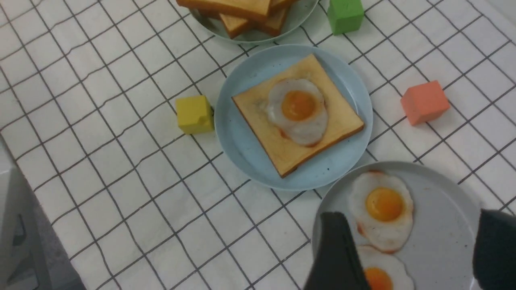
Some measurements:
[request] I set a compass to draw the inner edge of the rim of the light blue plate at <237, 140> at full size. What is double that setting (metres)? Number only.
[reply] 0.18
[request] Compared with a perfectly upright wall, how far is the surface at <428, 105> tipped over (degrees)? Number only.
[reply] 89
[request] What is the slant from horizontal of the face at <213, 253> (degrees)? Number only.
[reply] 0
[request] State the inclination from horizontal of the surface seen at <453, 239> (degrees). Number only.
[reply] 2
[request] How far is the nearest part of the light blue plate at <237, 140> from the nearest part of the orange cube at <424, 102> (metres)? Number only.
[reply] 0.04
